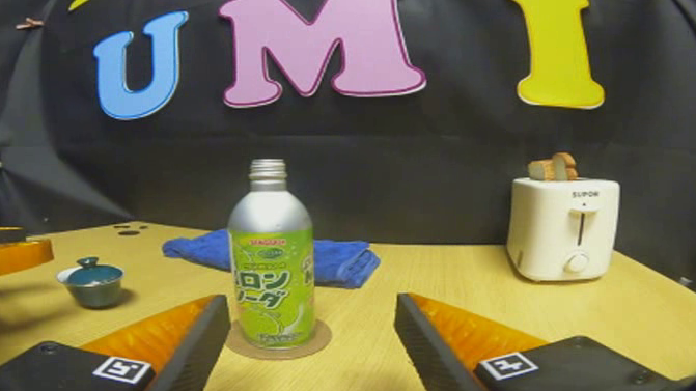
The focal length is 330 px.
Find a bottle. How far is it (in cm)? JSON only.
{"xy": [272, 261], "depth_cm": 24.6}
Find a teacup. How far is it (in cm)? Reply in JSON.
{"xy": [92, 281], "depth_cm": 30.0}
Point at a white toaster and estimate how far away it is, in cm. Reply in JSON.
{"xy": [563, 225], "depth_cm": 32.6}
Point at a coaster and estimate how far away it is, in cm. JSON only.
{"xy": [282, 353], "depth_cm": 25.9}
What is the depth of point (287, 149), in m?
0.63
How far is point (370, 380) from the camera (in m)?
0.22
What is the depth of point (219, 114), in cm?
64.6
